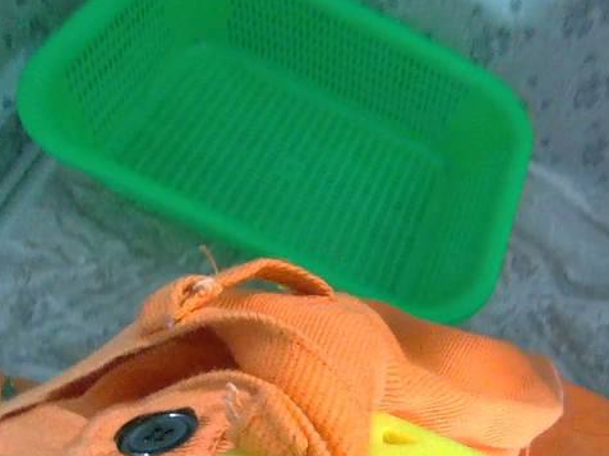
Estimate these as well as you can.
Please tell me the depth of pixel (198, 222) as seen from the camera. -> Somewhere near 35.0 centimetres.
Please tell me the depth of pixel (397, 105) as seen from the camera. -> Somewhere near 50.7 centimetres.
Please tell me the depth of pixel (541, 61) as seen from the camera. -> Somewhere near 47.4 centimetres.
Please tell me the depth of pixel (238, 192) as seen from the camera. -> Somewhere near 46.1 centimetres.
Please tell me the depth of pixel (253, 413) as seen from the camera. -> Somewhere near 7.0 centimetres.
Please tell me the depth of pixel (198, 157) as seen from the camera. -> Somewhere near 46.9 centimetres.
